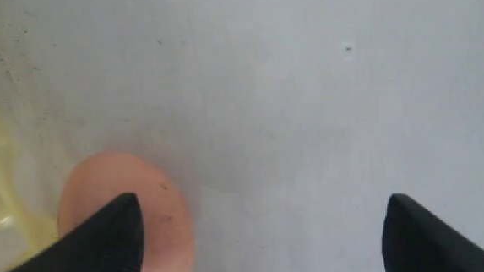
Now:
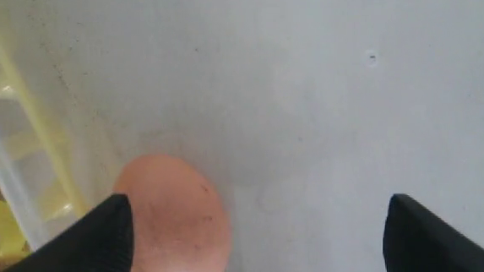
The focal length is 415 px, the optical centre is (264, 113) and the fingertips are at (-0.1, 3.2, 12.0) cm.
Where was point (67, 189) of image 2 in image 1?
[7, 198]
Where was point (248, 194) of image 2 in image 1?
[222, 198]
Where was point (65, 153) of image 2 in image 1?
[9, 156]
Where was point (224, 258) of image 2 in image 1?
[187, 265]
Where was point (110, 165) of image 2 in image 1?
[62, 167]
